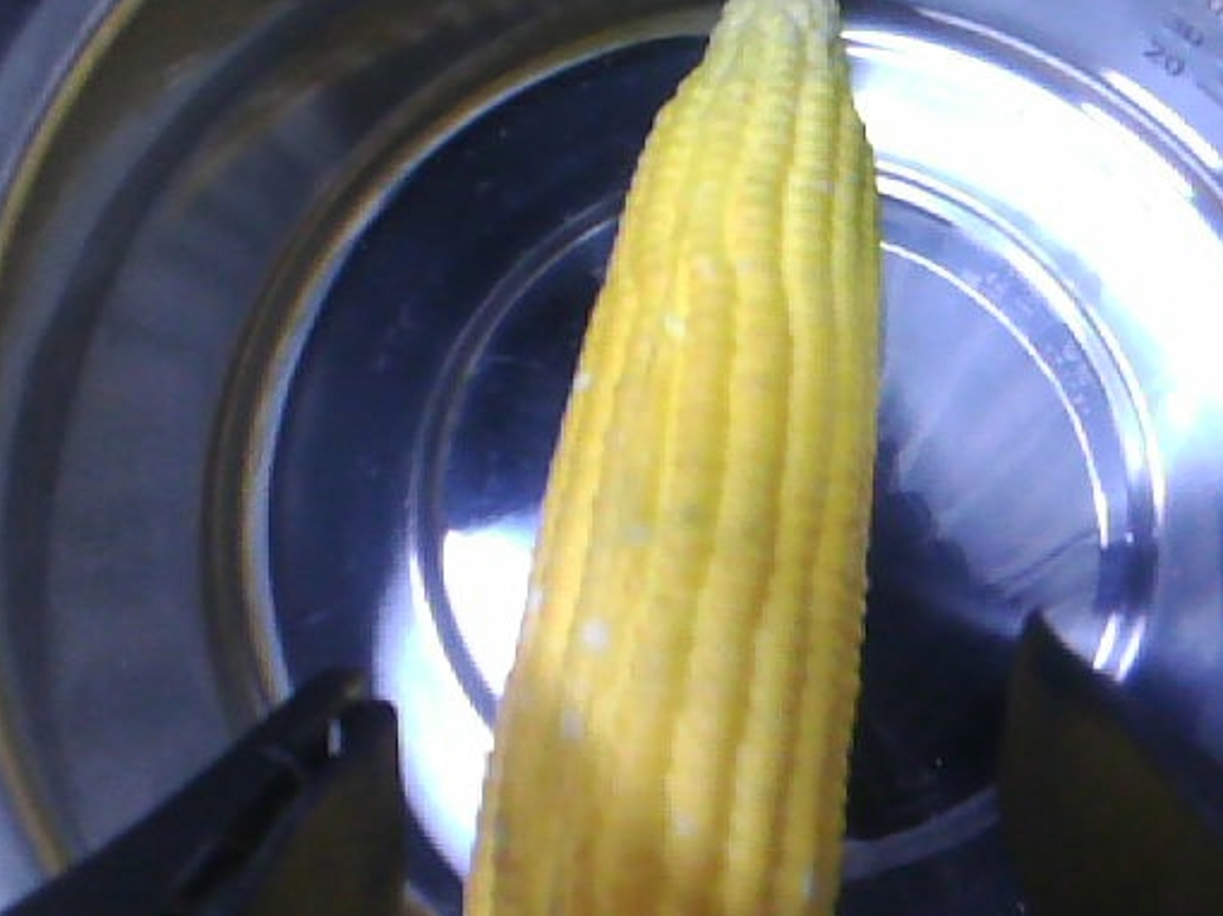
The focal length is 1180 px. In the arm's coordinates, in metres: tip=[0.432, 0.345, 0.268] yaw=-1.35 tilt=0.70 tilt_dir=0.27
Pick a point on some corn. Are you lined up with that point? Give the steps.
Corn: at (655, 869)
Spot straight below the gripper: (701, 746)
Offset right in the image ≈ -0.005 m
Offset up in the image ≈ -0.011 m
Image right, in the arm's axes = (cos(yaw), sin(yaw)) = (cos(-1.35), sin(-1.35)) = (0.219, -0.976)
Image up, in the arm's axes = (-sin(yaw), cos(yaw)) = (0.976, 0.219)
Move = offset right * image right + offset up * image up = -0.005 * (0.219, -0.976) + (-0.011) * (0.976, 0.219) = (-0.012, 0.002) m
Goal = tip + move = (0.432, 0.345) + (-0.012, 0.002) = (0.420, 0.347) m
Length of the move = sqrt((-0.012)^2 + 0.002^2) = 0.012 m
Lined up (within 0.02 m)? 0.012 < 0.02, so yes
